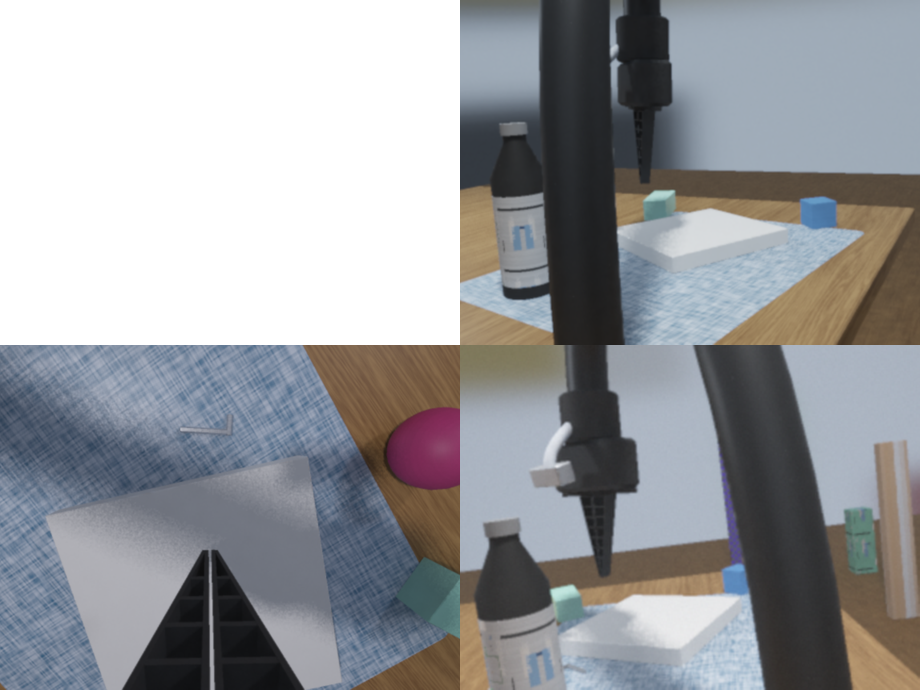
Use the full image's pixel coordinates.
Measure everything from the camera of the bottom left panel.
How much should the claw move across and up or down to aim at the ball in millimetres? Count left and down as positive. -139, -48
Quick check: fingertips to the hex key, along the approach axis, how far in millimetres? 99
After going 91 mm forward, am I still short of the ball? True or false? False.
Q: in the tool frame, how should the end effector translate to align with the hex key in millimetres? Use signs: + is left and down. -1, -59
